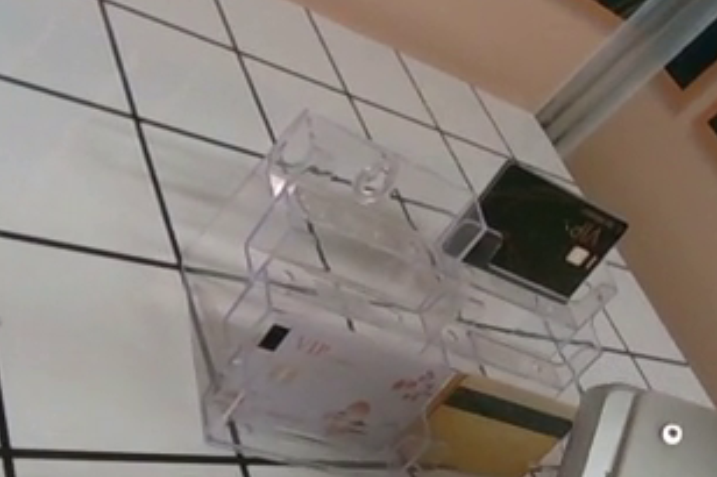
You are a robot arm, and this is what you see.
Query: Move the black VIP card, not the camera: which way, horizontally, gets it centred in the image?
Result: Left
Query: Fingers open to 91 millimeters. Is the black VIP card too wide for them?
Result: No
